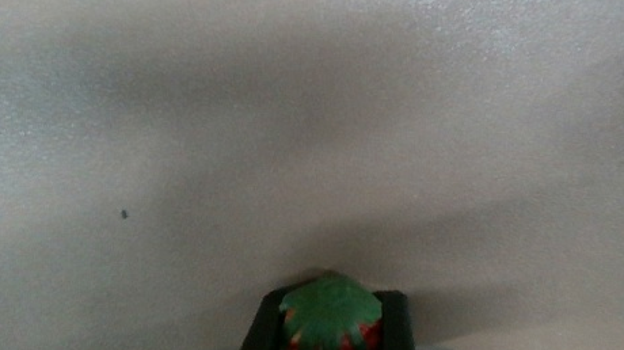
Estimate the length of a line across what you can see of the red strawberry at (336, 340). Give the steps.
Actual size ≈ 2.5 cm
Opposite edges: (285, 343), (381, 339)
Apparent size = √((381 − 285)² + (343 − 339)²) = 96 px
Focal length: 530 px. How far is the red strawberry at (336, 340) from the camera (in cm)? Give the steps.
Depth = focal length × actual size ÷ apparent size = 530 × 2.5 ÷ 96 = 13.8 cm
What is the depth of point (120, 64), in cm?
13.9
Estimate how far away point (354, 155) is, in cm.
14.5
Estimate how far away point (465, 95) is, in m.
0.143
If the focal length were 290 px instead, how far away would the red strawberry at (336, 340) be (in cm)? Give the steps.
Depth = focal length × actual size ÷ apparent size = 290 × 2.5 ÷ 96 = 7.6 cm
